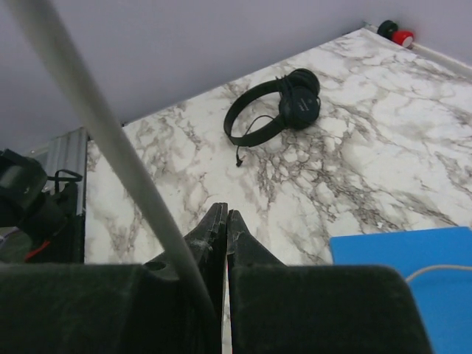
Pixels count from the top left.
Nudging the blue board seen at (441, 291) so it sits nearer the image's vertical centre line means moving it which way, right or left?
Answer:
Left.
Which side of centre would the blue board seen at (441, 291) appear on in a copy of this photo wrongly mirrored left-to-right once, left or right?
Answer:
Left.
